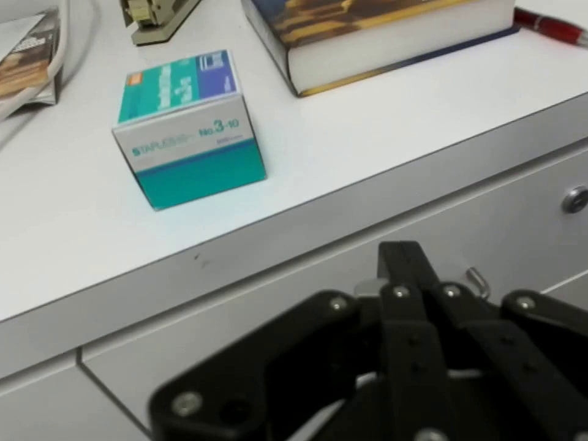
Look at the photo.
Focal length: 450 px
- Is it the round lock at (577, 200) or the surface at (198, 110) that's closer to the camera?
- The surface at (198, 110), by the look of it.
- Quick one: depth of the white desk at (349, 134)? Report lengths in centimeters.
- I'd estimate 29.6cm.
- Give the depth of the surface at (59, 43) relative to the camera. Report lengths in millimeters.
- The depth is 458mm.
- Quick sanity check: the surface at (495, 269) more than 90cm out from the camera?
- no
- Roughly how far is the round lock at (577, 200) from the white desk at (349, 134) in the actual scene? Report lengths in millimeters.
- It's about 201mm.
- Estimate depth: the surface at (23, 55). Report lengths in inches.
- About 17.9in.
